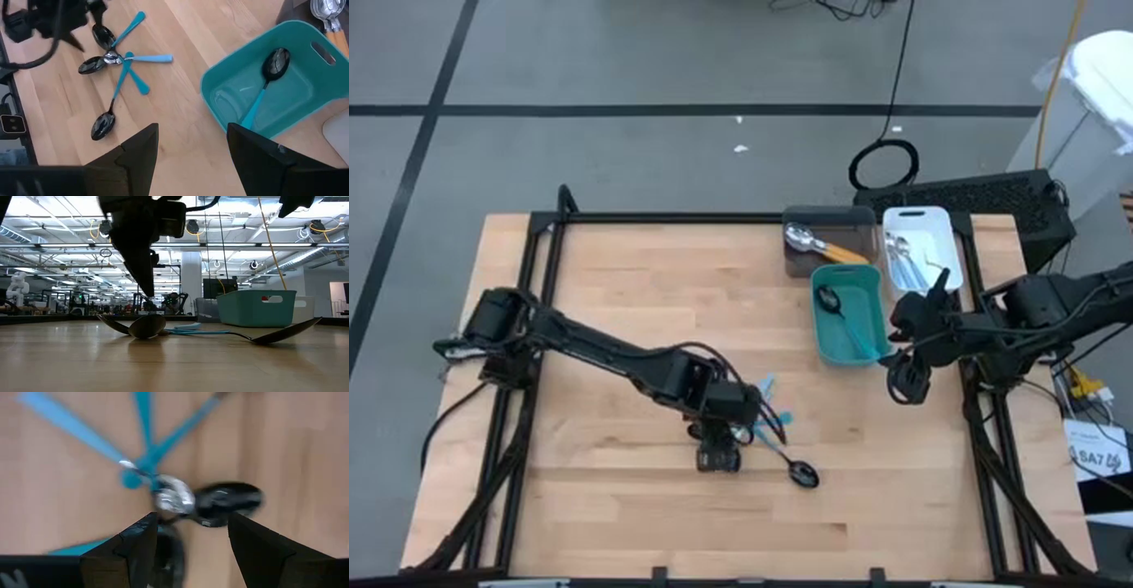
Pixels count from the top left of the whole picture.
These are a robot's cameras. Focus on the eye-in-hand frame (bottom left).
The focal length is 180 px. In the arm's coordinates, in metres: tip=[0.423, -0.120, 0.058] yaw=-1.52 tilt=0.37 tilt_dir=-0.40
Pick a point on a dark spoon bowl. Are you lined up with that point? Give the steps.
Dark spoon bowl: pixel (226, 501)
Where the gripper would land: (179, 513)
Error right in the picture ≈ 0.039 m
Error up in the picture ≈ 0.010 m
Picture right, in the arm's axes = (cos(yaw), sin(yaw)) = (cos(-1.52), sin(-1.52)) = (0.051, -0.999)
Picture up, in the arm's axes = (-sin(yaw), cos(yaw)) = (0.999, 0.051)
Move = error right × picture right + error up × picture up = 0.039 × (0.051, -0.999) + 0.010 × (0.999, 0.051) = (0.012, -0.038) m
Goal = tip + move = (0.423, -0.120) + (0.012, -0.038) = (0.435, -0.158) m
Length of the move = √(0.012² + (-0.038)²) = 0.040 m
Lined up (within 0.02 m)? 0.040 ≥ 0.02, so no
